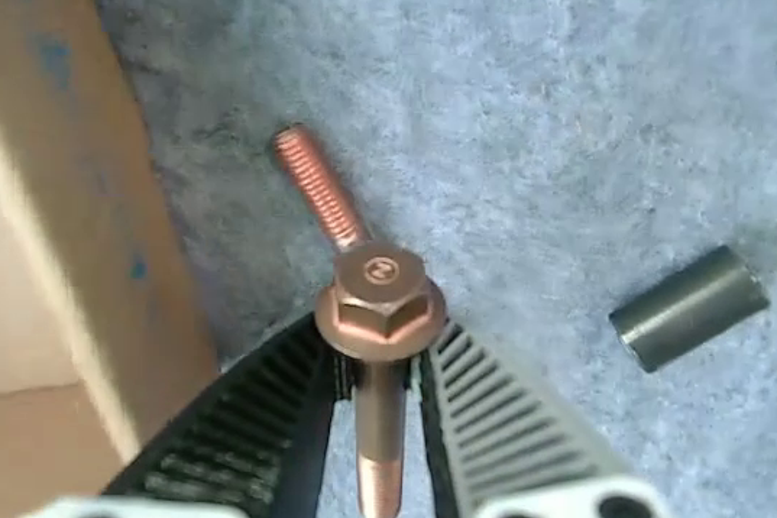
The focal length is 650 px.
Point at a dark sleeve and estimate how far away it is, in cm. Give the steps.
Location: (689, 306)
Endpoints: (624, 343), (750, 272)
Size in the image = sqrt((750 - 624)^2 + (343 - 272)^2) = 145 px
Physical size: about 3.4 cm
Depth = focal length * physical size / size in the image = 650 * 3.4 / 145 = 15.2 cm
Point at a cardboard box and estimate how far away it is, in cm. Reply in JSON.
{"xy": [28, 233], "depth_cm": 11.2}
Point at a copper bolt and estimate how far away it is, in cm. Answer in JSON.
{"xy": [381, 447], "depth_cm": 13.0}
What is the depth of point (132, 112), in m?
0.152
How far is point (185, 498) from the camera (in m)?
0.080
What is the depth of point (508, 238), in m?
0.167
